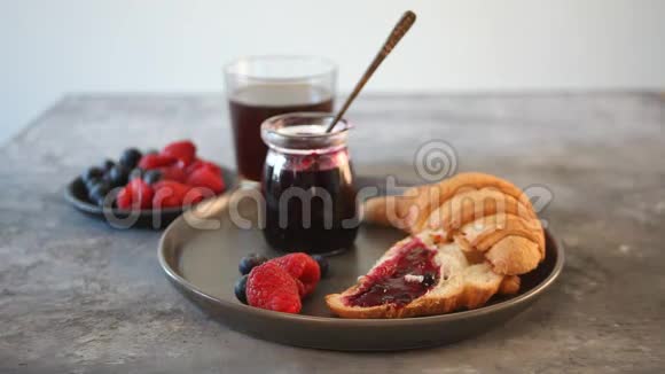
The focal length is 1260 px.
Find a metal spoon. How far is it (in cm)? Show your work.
Pixel: (377, 61)
Edge pixels: (327, 131), (412, 12)
Apparent size = sqrt((412 - 327)^2 + (131 - 12)^2) = 146 px
Physical size: about 7.7 cm
Distance = focal length * physical size / apparent size = 1260 * 7.7 / 146 = 66.5 cm
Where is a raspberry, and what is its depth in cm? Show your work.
Pixel: (273, 289)
Edge pixels: (249, 274), (300, 306)
Apparent size = sqrt((300 - 249)^2 + (306 - 274)^2) = 60 px
Physical size: about 2.9 cm
Distance = focal length * physical size / apparent size = 1260 * 2.9 / 60 = 60.9 cm
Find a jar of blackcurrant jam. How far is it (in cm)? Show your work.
Pixel: (308, 185)
Edge pixels: (299, 113), (315, 252)
Apparent size = sqrt((315 - 299)^2 + (252 - 113)^2) = 140 px
Physical size: about 7.6 cm
Distance = focal length * physical size / apparent size = 1260 * 7.6 / 140 = 68.4 cm
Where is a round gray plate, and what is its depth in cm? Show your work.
Pixel: (217, 273)
Edge pixels: (162, 259), (516, 314)
Apparent size = sqrt((516 - 162)^2 + (314 - 259)^2) = 358 px
Physical size: about 18.1 cm
Distance = focal length * physical size / apparent size = 1260 * 18.1 / 358 = 63.7 cm
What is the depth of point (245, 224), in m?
0.731
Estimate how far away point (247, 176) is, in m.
0.808
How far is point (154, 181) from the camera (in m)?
0.751
